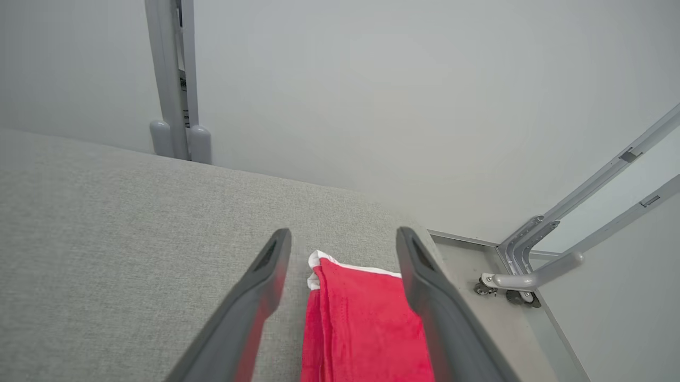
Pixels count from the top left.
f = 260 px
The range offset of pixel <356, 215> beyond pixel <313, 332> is 15.4 cm.
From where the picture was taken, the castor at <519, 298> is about 78.8 cm away.
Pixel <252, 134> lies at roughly 57.6 cm from the camera.
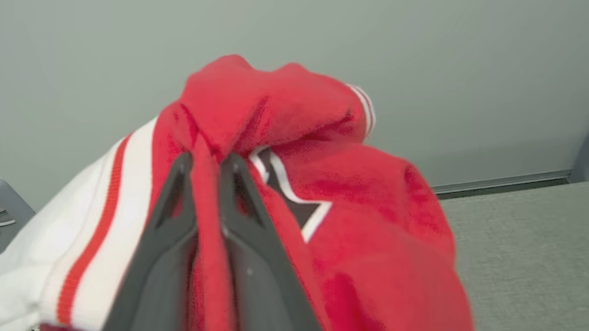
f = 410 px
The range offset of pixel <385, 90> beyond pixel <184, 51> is 7.0 cm.
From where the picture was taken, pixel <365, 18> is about 45.4 cm away.
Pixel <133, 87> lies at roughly 49.1 cm from the camera.
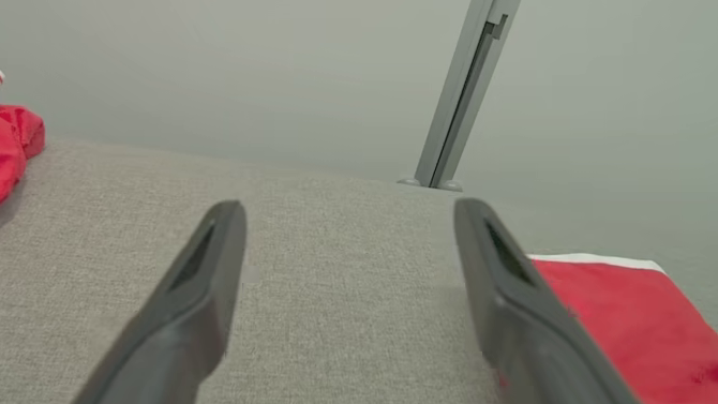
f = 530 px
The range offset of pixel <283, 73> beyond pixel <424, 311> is 37.1 cm.
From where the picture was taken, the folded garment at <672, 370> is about 26.2 cm away.
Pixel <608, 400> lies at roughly 6.6 cm from the camera.
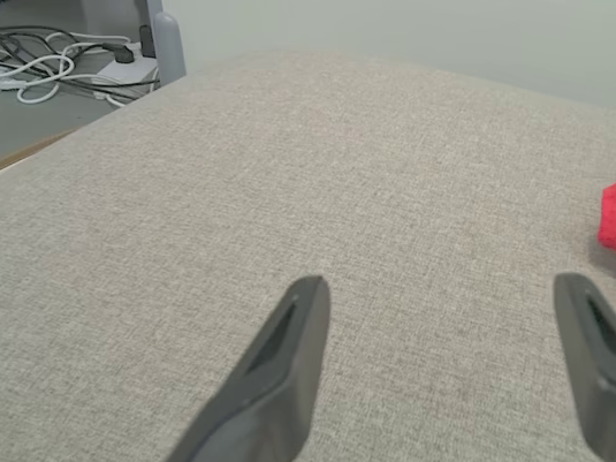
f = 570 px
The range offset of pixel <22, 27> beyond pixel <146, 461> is 132.3 cm.
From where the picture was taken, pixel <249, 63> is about 48.1 cm away.
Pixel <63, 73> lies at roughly 131.2 cm from the camera.
